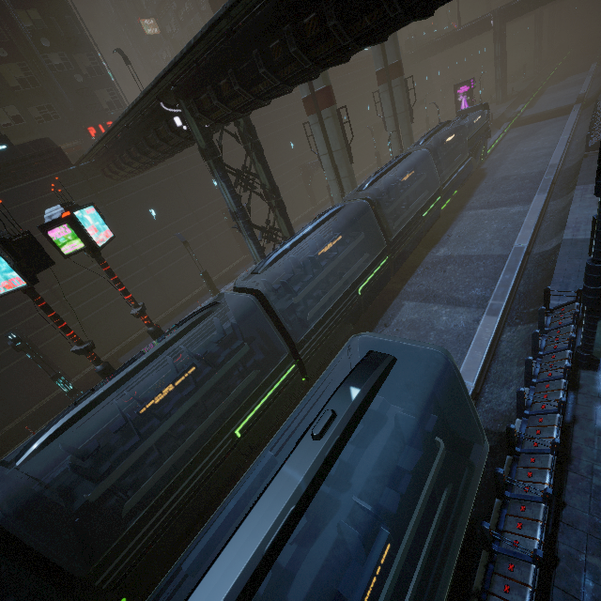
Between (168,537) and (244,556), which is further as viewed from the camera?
(168,537)

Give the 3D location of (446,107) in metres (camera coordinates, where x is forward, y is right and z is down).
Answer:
(62.88, 30.55, -40.38)

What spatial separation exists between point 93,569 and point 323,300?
34.6 feet

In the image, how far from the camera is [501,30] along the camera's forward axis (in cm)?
4338

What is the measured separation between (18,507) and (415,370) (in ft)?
31.5

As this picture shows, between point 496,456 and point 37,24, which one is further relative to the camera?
point 37,24

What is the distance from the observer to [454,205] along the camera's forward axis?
82.2 feet

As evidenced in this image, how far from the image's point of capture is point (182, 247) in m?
26.1

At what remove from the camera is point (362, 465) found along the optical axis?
590 cm

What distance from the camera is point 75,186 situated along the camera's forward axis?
20.4m

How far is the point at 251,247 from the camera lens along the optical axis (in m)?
16.0

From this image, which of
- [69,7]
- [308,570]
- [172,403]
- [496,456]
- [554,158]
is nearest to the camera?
[308,570]

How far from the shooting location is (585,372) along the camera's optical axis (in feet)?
29.5

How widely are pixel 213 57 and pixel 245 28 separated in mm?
1741

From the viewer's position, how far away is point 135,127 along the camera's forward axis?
1475 cm

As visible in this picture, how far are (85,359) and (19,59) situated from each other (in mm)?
26685

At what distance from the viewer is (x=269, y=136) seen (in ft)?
104

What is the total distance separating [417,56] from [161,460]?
217 ft

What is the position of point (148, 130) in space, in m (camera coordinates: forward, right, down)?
(14.96, -7.55, -8.44)

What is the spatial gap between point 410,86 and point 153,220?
52.7 m

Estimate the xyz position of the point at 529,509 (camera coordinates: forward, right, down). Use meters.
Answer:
(6.47, 4.92, 4.50)

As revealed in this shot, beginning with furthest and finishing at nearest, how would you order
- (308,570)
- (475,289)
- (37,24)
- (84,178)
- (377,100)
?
1. (377,100)
2. (37,24)
3. (84,178)
4. (475,289)
5. (308,570)

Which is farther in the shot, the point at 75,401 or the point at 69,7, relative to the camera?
the point at 69,7
